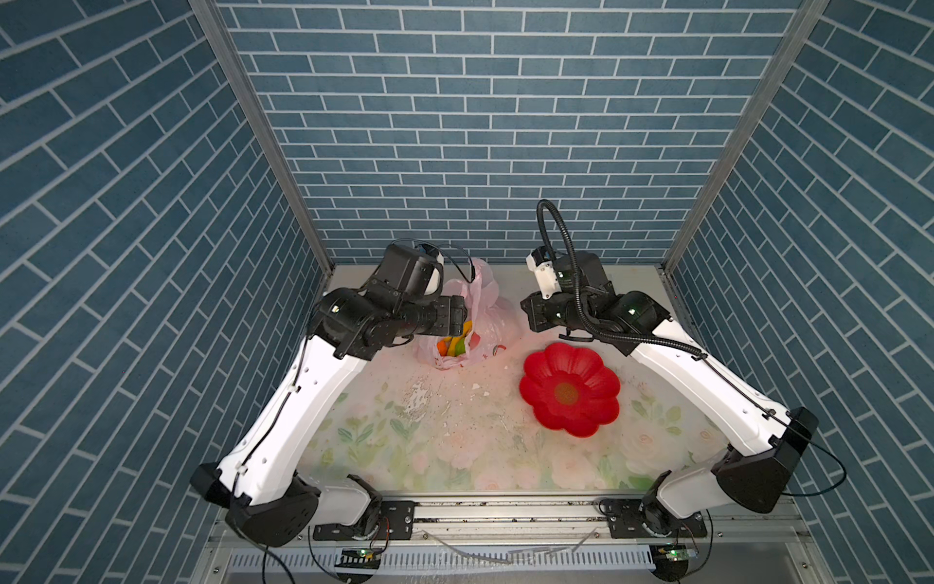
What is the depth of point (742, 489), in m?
0.45
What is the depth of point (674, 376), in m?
0.47
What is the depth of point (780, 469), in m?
0.39
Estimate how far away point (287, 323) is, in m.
1.03
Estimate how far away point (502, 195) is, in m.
1.06
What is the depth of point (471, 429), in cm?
87.6
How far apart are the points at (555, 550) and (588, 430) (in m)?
0.25
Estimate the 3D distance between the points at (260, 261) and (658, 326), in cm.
90.9
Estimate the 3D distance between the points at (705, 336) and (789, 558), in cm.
55.2
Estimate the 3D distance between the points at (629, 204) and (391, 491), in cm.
100.5
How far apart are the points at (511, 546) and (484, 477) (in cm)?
14.0
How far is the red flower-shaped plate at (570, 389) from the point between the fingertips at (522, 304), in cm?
34.5
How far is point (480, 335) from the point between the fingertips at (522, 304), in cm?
19.5
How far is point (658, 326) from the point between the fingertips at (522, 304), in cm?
29.8
